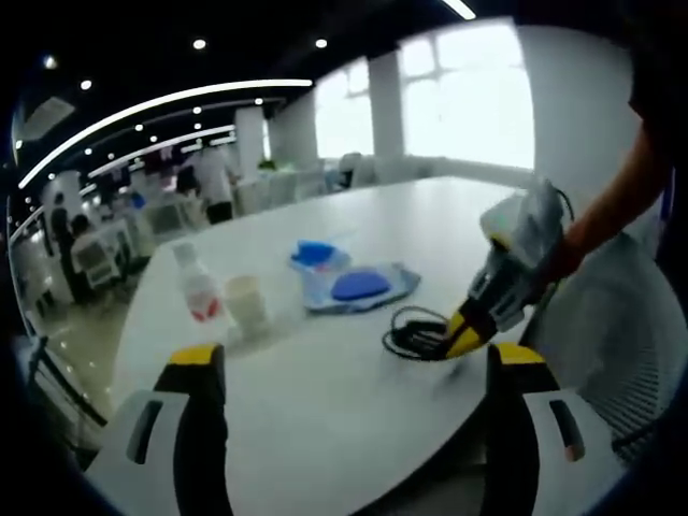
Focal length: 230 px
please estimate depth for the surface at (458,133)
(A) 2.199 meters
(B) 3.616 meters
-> A
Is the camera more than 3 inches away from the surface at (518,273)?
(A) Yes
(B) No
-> A
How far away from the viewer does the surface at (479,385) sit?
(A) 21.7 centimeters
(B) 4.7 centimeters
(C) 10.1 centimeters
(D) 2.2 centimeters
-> A
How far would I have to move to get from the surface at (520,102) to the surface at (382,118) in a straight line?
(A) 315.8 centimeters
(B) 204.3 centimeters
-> B
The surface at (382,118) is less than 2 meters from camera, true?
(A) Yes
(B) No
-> B
